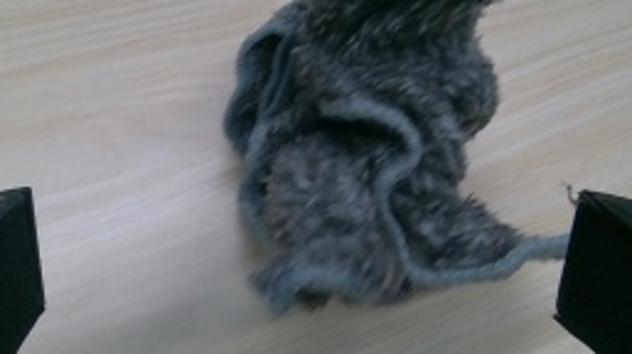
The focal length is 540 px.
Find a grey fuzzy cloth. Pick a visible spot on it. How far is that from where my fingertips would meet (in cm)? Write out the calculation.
Where the fingertips would meet: pixel (296, 215), depth ≈ 11.4 cm
Grey fuzzy cloth: pixel (365, 99), depth ≈ 13.3 cm
Ahead = object depth - fingertip depth = 13.3 - 11.4 = 1.9 cm
Right of the fingertips ≈ 1.9 cm
Down from the fingertips ≈ -2.7 cm
Total distance = sqrt(ahead^2 + right^2 + down^2) = sqrt(1.9^2 + 1.9^2 + (-2.7)^2) = 3.8 cm
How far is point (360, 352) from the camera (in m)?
0.160
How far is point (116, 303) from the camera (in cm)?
16.3
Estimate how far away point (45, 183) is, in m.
0.183
